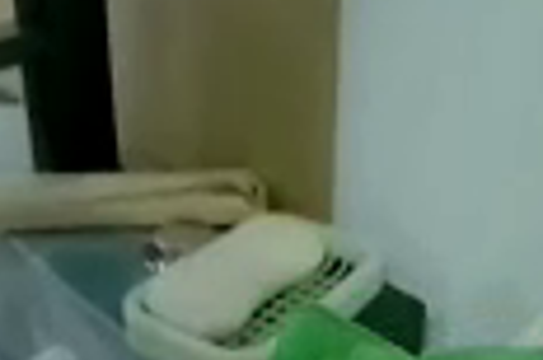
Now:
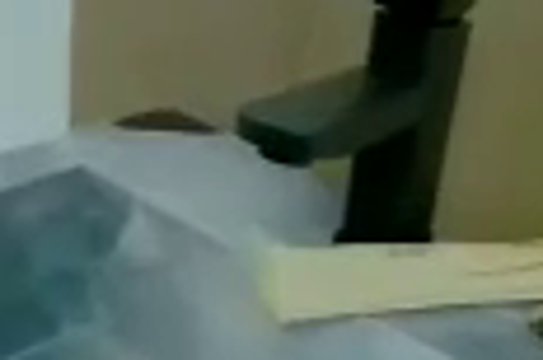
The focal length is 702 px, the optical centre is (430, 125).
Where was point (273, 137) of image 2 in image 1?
out of view
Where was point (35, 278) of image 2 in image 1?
out of view
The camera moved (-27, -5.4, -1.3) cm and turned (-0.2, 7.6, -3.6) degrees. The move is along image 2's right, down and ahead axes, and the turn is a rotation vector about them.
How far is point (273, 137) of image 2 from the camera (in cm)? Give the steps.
In image 1: out of view, so can't triangulate
Depth ≈ 28.2 cm
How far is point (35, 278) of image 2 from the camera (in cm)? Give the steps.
In image 1: out of view, so can't triangulate
Depth ≈ 44.2 cm
